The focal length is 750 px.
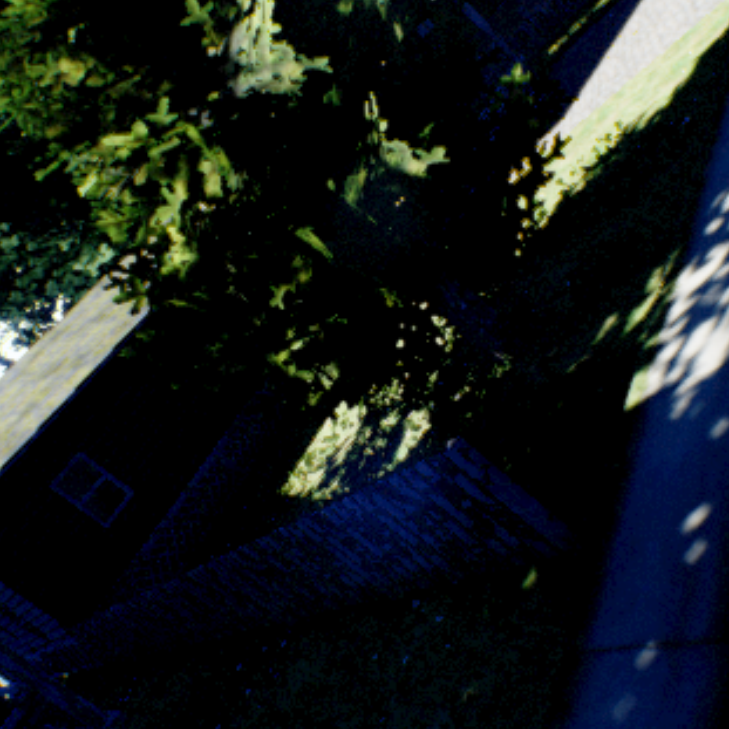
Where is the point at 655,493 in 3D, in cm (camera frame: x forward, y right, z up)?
(516, 201, -87)

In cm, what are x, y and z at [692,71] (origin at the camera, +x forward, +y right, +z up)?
(1142, 514, 460)

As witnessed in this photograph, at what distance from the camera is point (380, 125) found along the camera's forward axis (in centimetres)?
635

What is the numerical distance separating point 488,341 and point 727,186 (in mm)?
3319

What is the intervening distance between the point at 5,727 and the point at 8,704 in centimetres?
465

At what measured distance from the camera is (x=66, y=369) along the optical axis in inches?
724

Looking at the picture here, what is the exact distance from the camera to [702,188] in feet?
25.9

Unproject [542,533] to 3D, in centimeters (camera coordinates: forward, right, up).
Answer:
(553, 132, -122)

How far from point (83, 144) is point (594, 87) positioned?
41.4 ft

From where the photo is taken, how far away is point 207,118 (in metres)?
7.55

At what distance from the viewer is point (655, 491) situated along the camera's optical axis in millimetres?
5174

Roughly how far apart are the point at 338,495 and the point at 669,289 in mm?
6096

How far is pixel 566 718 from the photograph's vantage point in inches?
176

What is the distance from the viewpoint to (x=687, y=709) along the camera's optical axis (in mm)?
3818

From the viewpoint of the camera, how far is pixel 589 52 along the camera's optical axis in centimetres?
2056

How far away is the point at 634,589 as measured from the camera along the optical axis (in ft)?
15.4
